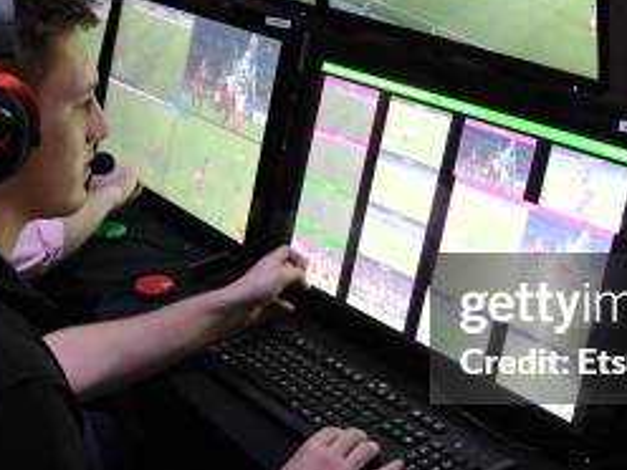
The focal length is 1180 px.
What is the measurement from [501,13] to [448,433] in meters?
0.53

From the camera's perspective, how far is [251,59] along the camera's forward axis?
180 cm

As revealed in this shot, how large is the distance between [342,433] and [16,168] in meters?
0.47

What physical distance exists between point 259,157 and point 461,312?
487 millimetres

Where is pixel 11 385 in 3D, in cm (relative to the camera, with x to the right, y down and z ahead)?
(-26, 13, 102)

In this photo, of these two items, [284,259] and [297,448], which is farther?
[284,259]

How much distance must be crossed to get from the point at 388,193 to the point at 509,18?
0.90 ft

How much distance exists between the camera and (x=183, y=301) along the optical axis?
1632 millimetres

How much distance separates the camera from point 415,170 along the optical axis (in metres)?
1.52

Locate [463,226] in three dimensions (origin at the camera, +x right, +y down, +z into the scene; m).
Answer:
(0.18, -0.01, 1.44)

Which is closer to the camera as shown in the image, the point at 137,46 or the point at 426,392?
the point at 426,392

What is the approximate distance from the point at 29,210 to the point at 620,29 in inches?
36.6

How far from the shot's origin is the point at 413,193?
1.52 meters

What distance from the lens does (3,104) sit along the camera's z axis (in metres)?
1.13

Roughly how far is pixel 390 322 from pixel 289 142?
34cm

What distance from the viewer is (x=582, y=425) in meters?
1.31

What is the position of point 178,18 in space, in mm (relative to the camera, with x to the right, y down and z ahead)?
(-230, -368, 1984)

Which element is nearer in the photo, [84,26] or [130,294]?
[84,26]

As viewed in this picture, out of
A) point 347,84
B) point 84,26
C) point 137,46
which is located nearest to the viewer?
point 84,26

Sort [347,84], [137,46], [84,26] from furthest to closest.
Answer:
1. [137,46]
2. [347,84]
3. [84,26]

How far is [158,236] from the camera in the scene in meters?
2.05

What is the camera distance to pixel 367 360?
1564 millimetres

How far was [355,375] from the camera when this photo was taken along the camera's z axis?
150 cm
